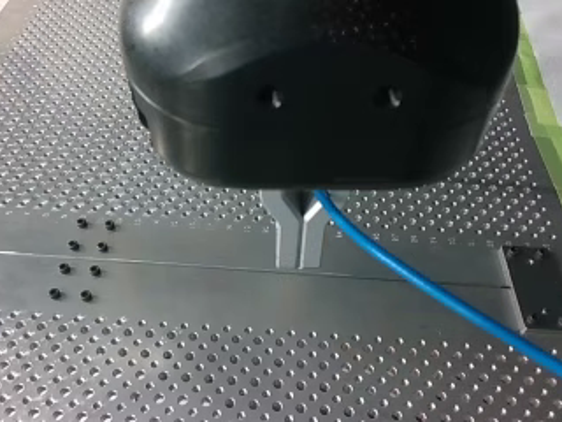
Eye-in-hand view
How much distance separates the camera from the spot at [418, 190] (meters)? Leave out the unit.
0.629

From the camera, how far is the spot at [27, 206] (meters)? Leave out the unit.
0.580

Which is closer: the spot at [425, 378], the spot at [64, 125]?
spot at [425, 378]

What's the distance from my viewpoint to the spot at [325, 368] (meters)? Leave out the unit.
0.474

What depth does the camera see the spot at [146, 340] at (meters)? Leave out the unit.
0.479

At what distance from the camera does the spot at [130, 336] appear (meters)? Leave out the unit.
0.481

